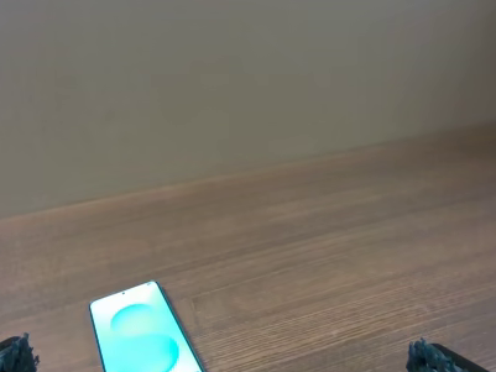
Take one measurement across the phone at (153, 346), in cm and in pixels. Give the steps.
Physical span ~ 6.9 cm
Opposite edges: (102, 370), (183, 333)
Span in the image = sqrt((183 - 102)**2 + (370 - 333)**2) = 89 px
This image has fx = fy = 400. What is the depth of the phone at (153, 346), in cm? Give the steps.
Depth = focal length * physical span / span in the image = 400 * 6.9 / 89 = 31.0 cm
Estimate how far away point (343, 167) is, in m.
0.644
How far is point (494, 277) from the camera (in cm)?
37.9
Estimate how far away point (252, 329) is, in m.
0.347
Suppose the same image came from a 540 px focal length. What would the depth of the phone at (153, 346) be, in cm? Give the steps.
Depth = focal length * physical span / span in the image = 540 * 6.9 / 89 = 41.9 cm
